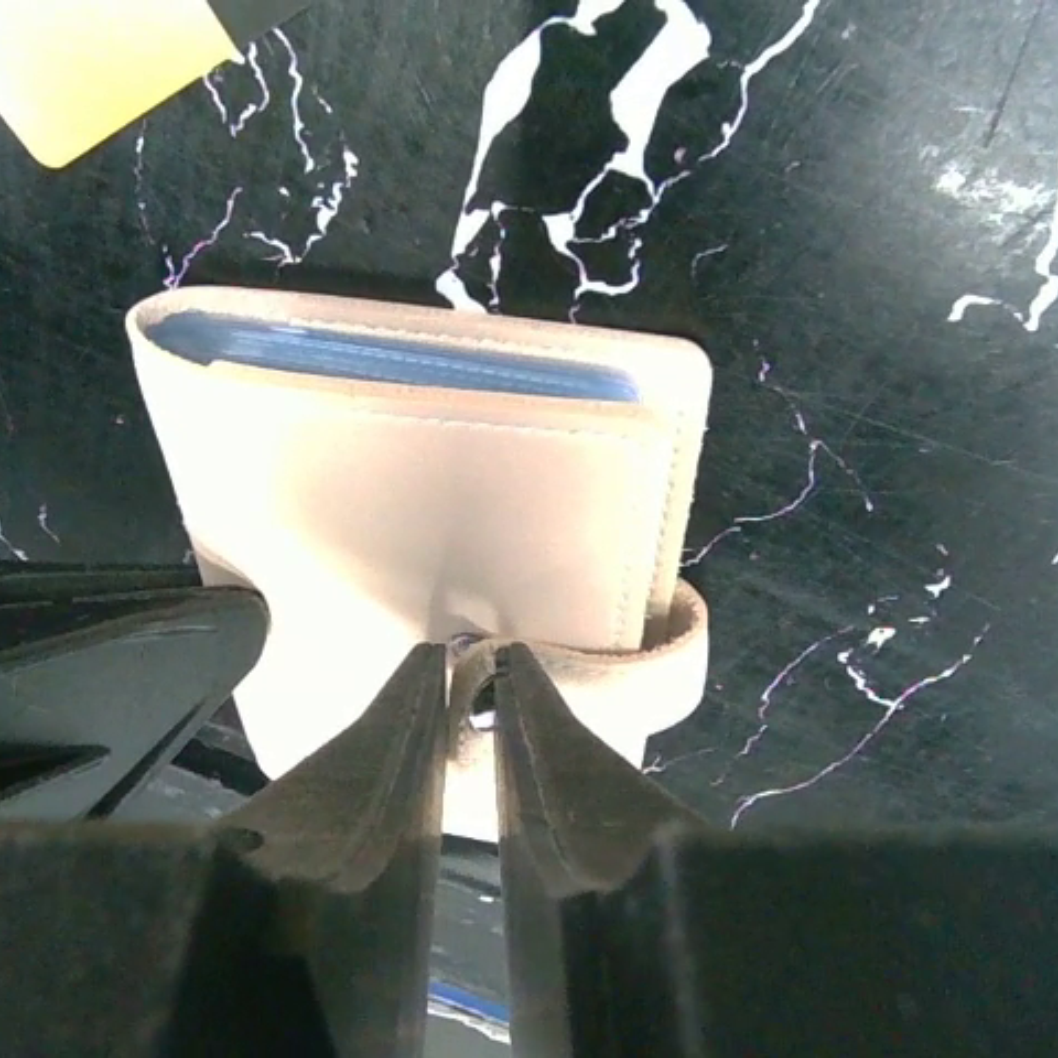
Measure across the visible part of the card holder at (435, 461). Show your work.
True span ≈ 7.9 cm
Edge pixels: (188, 532), (684, 532)
Span in the image = 684 - 188 = 496 px
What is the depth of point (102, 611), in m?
0.141
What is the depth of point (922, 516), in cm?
13.5
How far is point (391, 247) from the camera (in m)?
0.125
